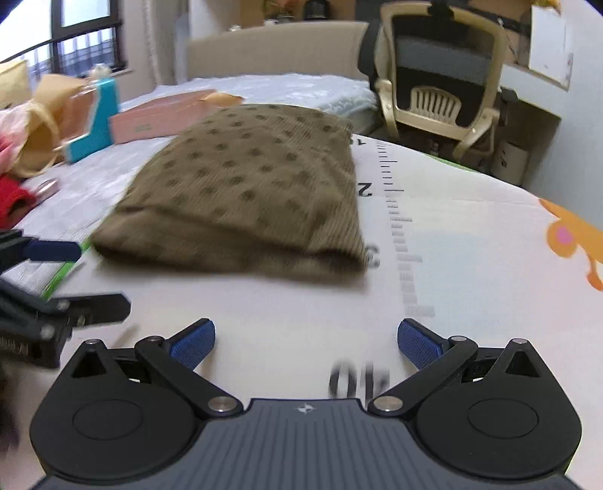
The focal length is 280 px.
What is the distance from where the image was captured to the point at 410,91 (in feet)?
2.948

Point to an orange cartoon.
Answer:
(573,234)

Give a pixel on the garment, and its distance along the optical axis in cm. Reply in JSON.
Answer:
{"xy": [245, 192], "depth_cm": 19.5}

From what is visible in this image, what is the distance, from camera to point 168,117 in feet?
1.504

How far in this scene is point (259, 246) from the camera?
185mm

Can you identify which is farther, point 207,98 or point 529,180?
point 529,180

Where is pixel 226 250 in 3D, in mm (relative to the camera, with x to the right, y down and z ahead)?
(-54, -4, 185)

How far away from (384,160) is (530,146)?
5.680ft

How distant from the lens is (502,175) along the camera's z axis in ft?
4.712

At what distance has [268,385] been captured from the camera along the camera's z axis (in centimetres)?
13.4

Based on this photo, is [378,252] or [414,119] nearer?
[378,252]

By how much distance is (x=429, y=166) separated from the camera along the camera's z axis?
29.6 cm

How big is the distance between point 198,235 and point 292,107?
0.191m

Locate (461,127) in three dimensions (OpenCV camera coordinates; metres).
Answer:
(0.561, -0.468, 0.828)

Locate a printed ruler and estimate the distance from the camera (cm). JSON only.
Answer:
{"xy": [399, 234], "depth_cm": 22.6}

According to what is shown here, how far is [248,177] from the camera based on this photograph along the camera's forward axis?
20.6cm

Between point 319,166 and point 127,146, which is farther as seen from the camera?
point 127,146

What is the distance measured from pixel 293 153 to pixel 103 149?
0.547 meters

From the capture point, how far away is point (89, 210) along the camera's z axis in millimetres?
278

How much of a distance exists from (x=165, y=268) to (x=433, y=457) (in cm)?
20.8
